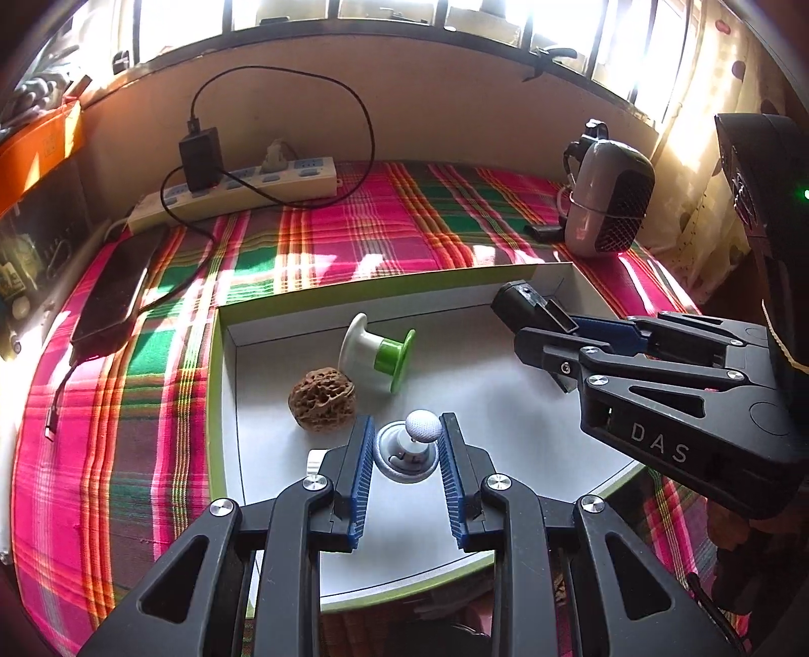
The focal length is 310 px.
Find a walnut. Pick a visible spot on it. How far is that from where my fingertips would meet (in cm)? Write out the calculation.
Where the fingertips would meet: at (404, 424), depth ≈ 13.1 cm
Walnut: at (324, 397), depth ≈ 13.1 cm
Ahead = object depth - fingertip depth = 13.1 - 13.1 = 0.0 cm
Right of the fingertips ≈ -3.5 cm
Down from the fingertips ≈ -1.1 cm
Distance = √(ahead² + right² + down²) = √(0.0² + (-3.5)² + (-1.1)²) = 3.7 cm
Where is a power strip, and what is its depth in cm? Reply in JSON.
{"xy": [304, 179], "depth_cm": 27.8}
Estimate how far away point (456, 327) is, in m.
0.20
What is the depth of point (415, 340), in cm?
18.6
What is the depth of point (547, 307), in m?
0.15
